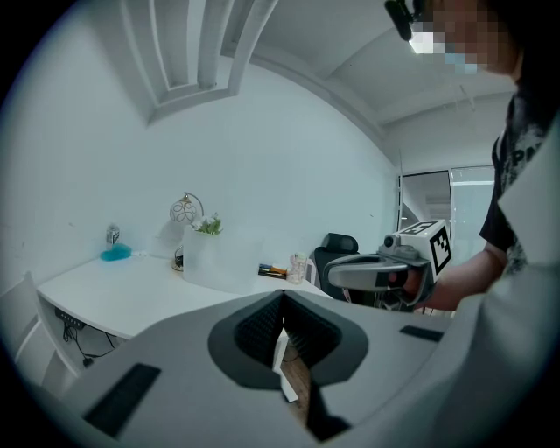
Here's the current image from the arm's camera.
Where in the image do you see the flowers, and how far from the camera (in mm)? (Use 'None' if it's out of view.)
column 207, row 227, 607mm
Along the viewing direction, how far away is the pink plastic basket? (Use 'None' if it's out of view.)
None
